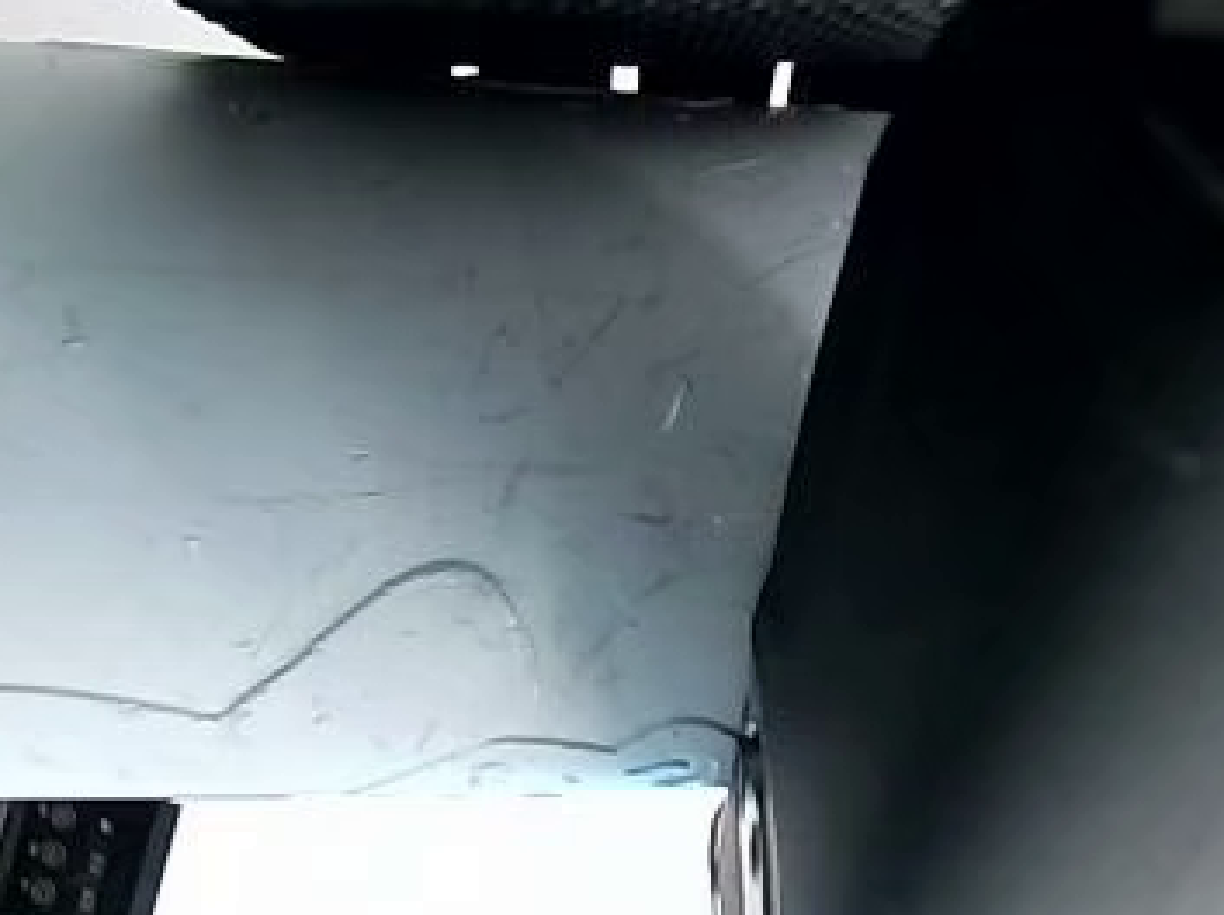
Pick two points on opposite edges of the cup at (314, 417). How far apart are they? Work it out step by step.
Real size ≈ 5.6 cm
Edges: (280, 797), (344, 89)
Size in the image = √((344 - 280)² + (797 - 89)²) = 711 px
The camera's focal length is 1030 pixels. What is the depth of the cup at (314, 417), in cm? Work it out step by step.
Depth = focal length · real size / size in the image = 1030 · 5.6 / 711 = 8.1 cm
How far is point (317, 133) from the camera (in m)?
0.083
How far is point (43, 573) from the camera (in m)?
0.076
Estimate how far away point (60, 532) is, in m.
0.076
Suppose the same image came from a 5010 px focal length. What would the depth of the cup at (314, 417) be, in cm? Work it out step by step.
Depth = focal length · real size / size in the image = 5010 · 5.6 / 711 = 39.5 cm
